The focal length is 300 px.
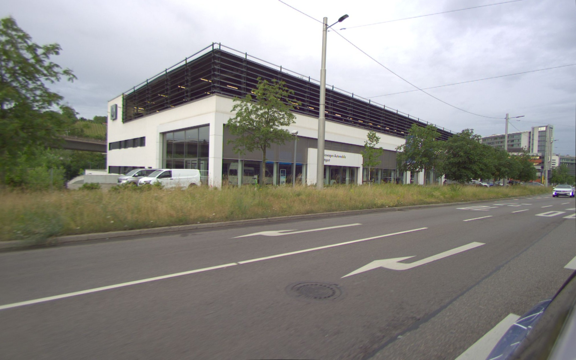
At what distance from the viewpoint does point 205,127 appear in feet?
106

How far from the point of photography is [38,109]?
29.5 feet

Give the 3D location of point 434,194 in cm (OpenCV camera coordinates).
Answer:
(1030, 121, 2042)

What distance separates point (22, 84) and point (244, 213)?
26.2ft

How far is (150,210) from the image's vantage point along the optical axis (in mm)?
8969

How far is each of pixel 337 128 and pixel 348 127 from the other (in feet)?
8.39

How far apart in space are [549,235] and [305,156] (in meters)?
27.6

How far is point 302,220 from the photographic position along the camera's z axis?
10.5 m

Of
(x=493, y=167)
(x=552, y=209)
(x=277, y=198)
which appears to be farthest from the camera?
(x=493, y=167)

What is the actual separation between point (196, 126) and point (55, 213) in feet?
74.1

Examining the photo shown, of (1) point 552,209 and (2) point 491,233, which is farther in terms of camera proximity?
(1) point 552,209

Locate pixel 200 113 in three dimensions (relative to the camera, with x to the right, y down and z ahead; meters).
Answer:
(-7.95, -5.82, 28.44)

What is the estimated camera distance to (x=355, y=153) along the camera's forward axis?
41659 millimetres

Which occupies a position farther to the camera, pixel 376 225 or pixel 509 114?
pixel 509 114

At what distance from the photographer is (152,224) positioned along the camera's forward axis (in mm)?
8065

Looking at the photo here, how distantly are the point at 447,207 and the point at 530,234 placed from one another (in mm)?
8245

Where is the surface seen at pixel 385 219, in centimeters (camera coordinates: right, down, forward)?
(382, 154, 1118)

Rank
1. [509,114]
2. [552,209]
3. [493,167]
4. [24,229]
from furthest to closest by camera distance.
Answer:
[509,114], [493,167], [552,209], [24,229]

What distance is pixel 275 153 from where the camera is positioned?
31.8m

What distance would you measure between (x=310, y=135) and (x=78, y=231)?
97.2 ft

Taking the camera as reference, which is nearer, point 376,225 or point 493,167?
point 376,225

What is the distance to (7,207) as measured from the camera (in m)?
7.31

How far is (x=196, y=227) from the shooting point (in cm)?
859
